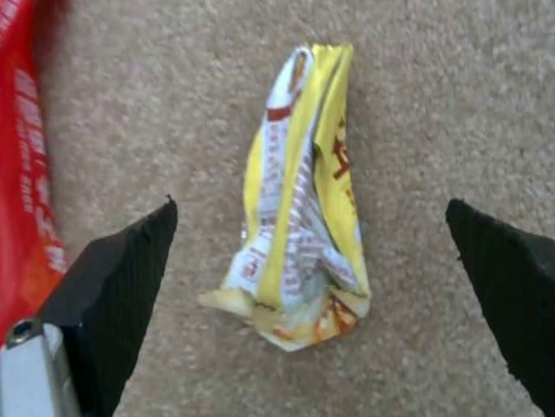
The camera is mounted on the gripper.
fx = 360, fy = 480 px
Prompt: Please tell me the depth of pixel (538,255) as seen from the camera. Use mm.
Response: Roughly 88 mm.

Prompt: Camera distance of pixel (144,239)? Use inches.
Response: Roughly 4.2 in.

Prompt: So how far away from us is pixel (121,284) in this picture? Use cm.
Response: Roughly 9.1 cm.

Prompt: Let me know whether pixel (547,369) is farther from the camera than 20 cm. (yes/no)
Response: No.

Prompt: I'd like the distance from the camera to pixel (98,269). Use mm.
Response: Roughly 88 mm.

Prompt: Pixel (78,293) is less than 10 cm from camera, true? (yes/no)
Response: Yes.

